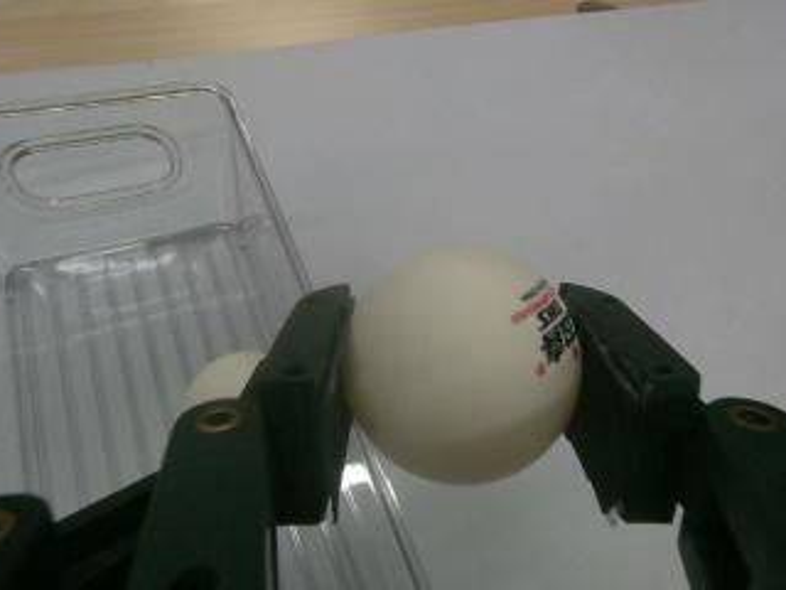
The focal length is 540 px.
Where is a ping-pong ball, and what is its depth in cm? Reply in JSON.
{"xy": [463, 357], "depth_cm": 6.9}
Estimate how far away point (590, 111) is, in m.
0.333
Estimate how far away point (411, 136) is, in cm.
29.3
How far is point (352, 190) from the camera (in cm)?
26.6
